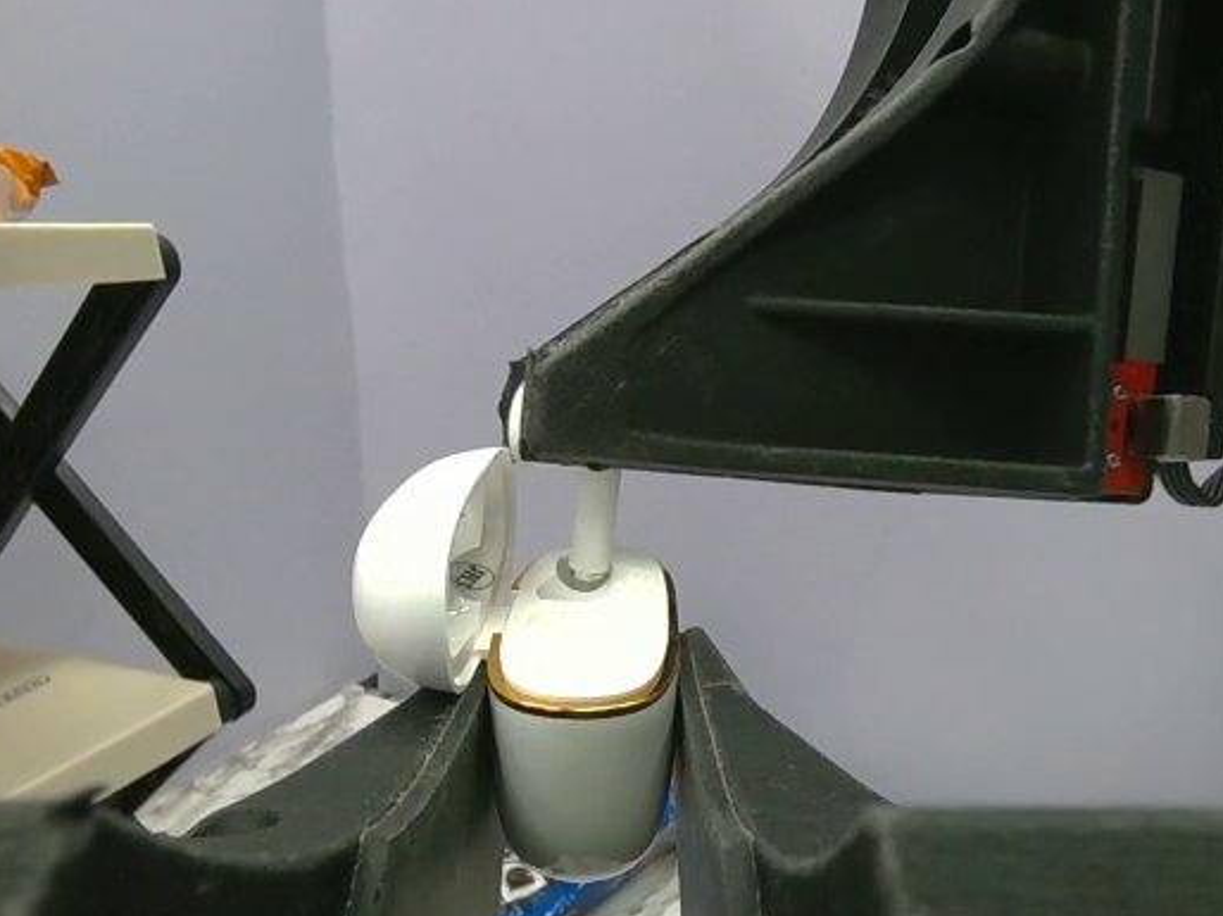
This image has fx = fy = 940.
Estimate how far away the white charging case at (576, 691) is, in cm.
11.5
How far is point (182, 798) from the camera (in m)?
0.748
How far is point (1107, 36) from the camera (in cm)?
12.6
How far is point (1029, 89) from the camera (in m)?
0.130
